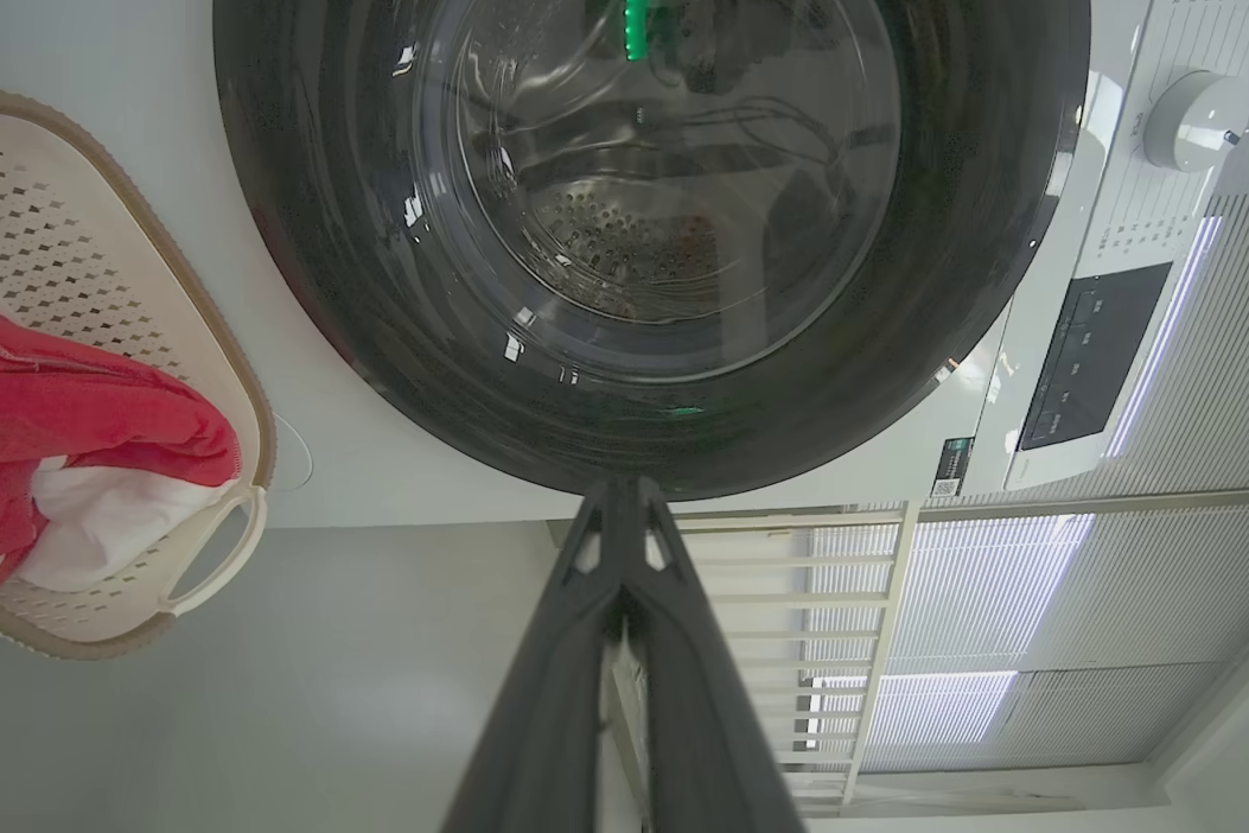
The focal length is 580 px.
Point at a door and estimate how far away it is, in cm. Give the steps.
Position in the image: (357, 274)
Endpoints: (267, 239), (1040, 239)
Size in the image = 1040 - 267 = 773 px
Real size ≈ 48.5 cm
Depth = focal length · real size / size in the image = 580 · 48.5 / 773 = 36.4 cm
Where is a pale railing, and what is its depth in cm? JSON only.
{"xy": [890, 595], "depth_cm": 204.5}
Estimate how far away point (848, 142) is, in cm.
36.2
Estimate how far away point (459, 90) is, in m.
0.381
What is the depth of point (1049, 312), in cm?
41.1
